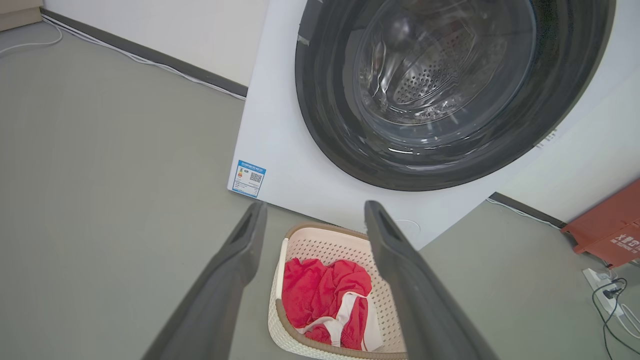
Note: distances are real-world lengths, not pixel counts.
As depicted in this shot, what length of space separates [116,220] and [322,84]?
516 millimetres

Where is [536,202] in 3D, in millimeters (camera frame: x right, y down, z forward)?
(1138, 166, 1228)

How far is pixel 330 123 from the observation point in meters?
0.474

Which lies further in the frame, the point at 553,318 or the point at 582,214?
the point at 582,214

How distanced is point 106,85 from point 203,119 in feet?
1.122

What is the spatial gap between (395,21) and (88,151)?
0.767 meters

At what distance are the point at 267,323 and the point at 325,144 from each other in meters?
0.376

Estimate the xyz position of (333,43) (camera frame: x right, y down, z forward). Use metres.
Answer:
(0.024, -0.204, 0.388)

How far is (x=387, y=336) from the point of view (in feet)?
1.639

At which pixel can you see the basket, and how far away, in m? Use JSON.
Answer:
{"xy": [320, 245], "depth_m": 0.555}

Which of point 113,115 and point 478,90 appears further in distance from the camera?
point 113,115

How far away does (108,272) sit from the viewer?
0.435 meters

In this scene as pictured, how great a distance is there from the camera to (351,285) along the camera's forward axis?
0.512 m

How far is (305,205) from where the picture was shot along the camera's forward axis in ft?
2.170

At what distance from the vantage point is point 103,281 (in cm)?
42.2

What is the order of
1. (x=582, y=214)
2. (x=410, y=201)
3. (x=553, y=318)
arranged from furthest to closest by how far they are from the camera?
(x=582, y=214)
(x=553, y=318)
(x=410, y=201)

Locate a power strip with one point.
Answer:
(600, 280)

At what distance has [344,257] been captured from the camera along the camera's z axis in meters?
0.582

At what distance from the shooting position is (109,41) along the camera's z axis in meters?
0.970
